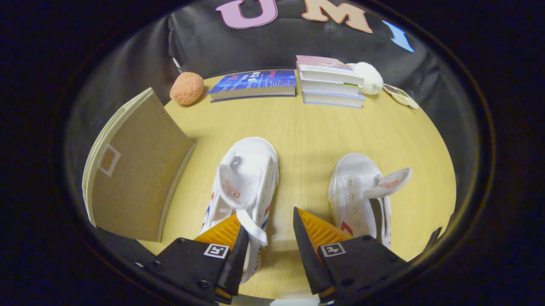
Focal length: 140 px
1. whats closer to the camera the surface at 295,189 or the surface at 346,254
the surface at 346,254
2. Estimate the distance between the camera and the surface at 320,229.
The camera is 9.7 cm from the surface at 320,229.
3. Estimate, in the real 3D scene, the distance from the surface at 320,229 to the surface at 295,189.
I get 10.9 cm.
4. Are the camera and the surface at 192,210 separated by more than 30 cm?
No
5. Is the distance from the camera to the surface at 277,211 smaller than the distance from the camera to the surface at 225,242?
No
6. the depth at the surface at 199,155?
It's roughly 25.5 cm from the lens.
